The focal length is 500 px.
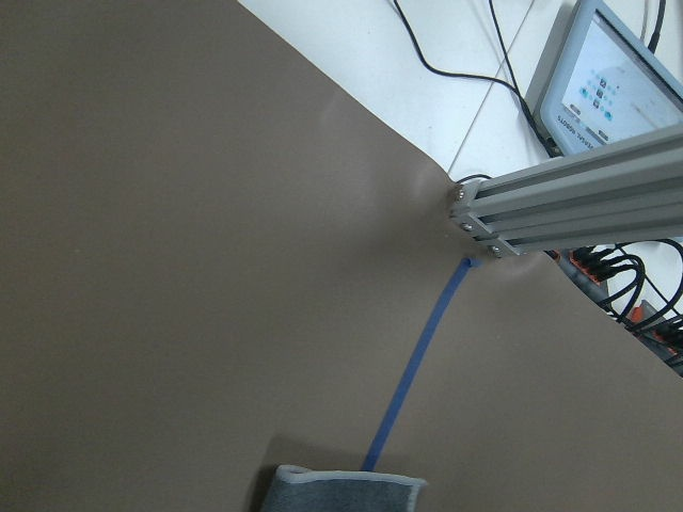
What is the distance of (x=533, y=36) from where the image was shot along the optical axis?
614 millimetres

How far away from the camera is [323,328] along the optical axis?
0.349 meters

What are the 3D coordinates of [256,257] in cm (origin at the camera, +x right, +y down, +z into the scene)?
(-5.7, 0.0, 33.1)

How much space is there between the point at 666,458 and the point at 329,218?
43.9 centimetres

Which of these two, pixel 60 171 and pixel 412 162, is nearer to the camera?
pixel 60 171

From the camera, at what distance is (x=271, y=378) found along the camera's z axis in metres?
0.330

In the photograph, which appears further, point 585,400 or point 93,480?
point 585,400

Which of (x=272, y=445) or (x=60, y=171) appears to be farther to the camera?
(x=272, y=445)

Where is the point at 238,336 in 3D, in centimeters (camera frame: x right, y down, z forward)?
(-6.7, 5.1, 32.2)

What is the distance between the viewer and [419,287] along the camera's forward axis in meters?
0.386

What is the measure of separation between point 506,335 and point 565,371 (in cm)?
7.8

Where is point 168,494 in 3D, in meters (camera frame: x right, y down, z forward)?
(-0.104, 0.142, 0.297)

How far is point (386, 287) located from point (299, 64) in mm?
174

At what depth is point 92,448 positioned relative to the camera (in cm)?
28.2

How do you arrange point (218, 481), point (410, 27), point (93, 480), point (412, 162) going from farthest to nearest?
point (410, 27)
point (412, 162)
point (218, 481)
point (93, 480)

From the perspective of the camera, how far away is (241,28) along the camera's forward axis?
33.7cm

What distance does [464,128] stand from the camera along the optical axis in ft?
1.816

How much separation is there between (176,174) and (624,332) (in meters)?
0.440

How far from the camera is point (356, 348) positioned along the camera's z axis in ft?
1.177

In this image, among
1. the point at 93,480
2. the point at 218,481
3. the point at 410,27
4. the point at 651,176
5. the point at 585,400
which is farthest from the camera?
the point at 410,27

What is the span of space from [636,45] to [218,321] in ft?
2.139

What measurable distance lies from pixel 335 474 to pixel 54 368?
7.31 inches

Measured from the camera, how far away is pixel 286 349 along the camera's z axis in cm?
33.6
